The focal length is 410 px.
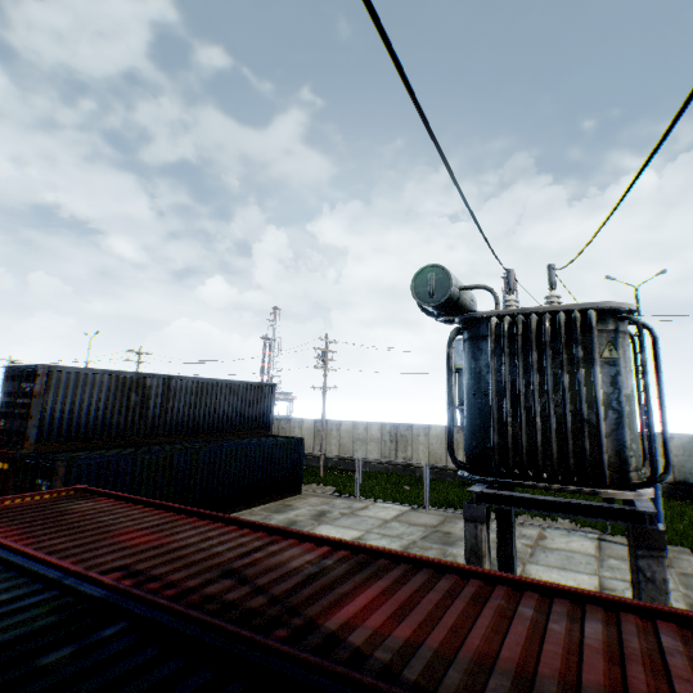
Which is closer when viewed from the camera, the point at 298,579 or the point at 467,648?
the point at 467,648

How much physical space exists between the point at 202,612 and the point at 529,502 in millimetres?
4291

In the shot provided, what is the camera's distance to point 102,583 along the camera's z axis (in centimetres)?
455

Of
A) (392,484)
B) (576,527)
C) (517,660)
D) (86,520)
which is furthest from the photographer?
(392,484)

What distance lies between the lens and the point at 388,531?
16476 mm

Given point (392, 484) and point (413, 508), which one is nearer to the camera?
point (413, 508)

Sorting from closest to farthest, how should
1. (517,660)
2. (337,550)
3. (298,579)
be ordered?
(517,660) < (298,579) < (337,550)

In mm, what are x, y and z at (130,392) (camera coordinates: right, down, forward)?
(-8913, 1911, 17823)

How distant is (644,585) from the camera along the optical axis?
4924 millimetres

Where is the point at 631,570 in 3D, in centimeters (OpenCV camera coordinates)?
(471, 368, 668)

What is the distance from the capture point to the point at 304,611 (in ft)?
13.6

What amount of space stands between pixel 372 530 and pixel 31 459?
39.3 ft

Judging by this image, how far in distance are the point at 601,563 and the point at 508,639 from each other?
41.5 ft

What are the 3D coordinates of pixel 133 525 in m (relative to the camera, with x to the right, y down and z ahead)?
(-3.38, 2.85, 6.94)

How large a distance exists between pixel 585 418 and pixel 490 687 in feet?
12.4

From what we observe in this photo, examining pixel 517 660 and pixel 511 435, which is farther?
pixel 511 435

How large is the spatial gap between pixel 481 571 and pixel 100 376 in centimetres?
1642

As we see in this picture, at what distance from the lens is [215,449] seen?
18.2m

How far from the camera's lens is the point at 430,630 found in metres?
3.81

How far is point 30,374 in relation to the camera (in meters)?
15.5

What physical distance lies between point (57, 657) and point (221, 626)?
3.93 feet

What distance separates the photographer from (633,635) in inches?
144

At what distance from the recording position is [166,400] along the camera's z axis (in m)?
19.2
